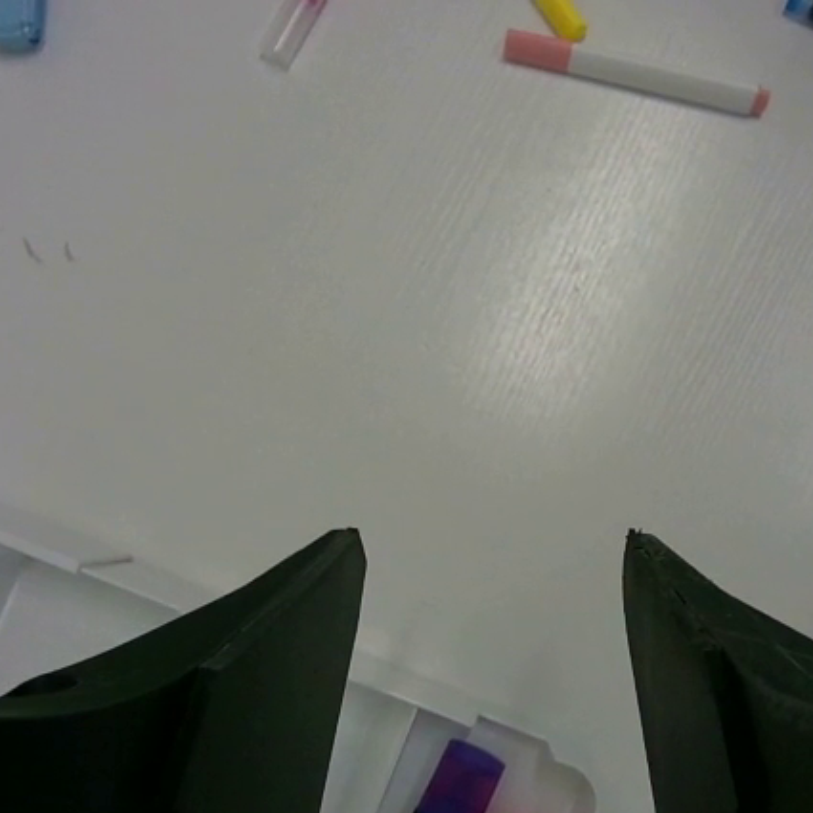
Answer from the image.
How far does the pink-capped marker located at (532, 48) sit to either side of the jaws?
1.5 centimeters right
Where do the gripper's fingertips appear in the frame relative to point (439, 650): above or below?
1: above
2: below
1
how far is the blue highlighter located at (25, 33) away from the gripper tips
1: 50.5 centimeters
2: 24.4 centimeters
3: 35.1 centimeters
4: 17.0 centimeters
3
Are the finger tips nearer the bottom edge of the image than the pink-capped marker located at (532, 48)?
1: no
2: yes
2
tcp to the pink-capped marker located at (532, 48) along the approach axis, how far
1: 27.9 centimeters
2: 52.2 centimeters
1
